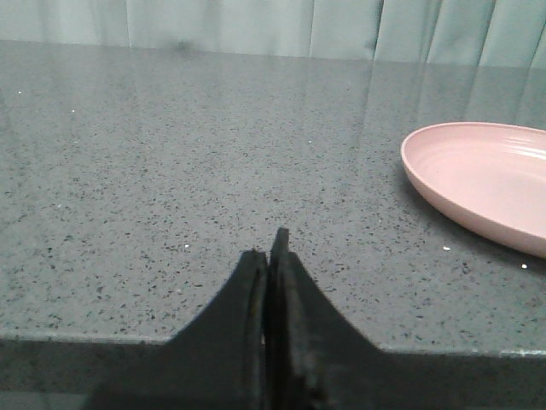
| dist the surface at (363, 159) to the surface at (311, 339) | 316 millimeters |
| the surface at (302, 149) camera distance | 391 millimeters |
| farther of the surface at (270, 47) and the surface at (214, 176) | the surface at (270, 47) |
